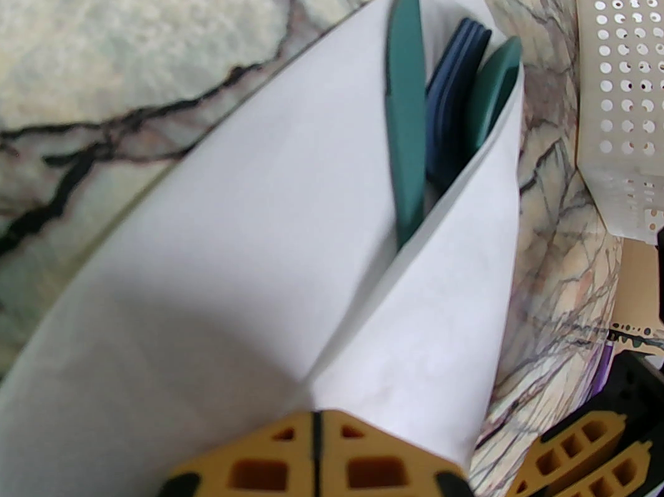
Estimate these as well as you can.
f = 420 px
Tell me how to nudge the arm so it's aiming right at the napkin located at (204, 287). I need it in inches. 0.6 left, 1.5 up
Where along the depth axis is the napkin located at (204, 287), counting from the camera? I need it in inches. 2.9
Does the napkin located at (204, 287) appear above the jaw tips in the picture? yes
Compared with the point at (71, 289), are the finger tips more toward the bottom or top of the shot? bottom
